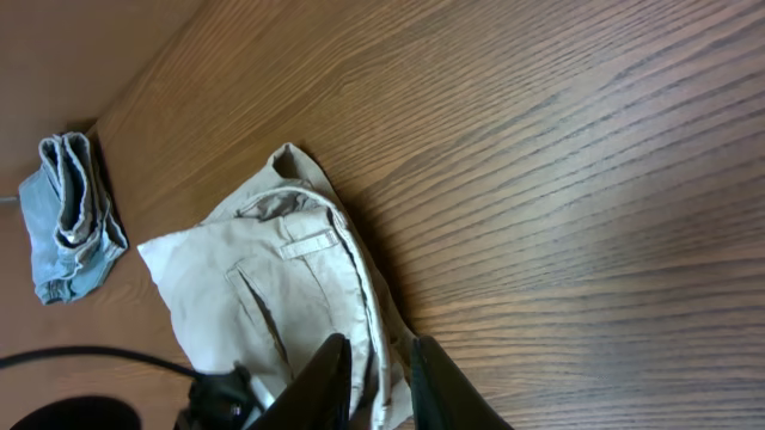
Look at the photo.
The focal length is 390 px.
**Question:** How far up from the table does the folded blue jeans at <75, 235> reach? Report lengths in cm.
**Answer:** ~7.4 cm

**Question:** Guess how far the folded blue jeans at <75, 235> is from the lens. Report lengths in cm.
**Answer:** ~53.8 cm

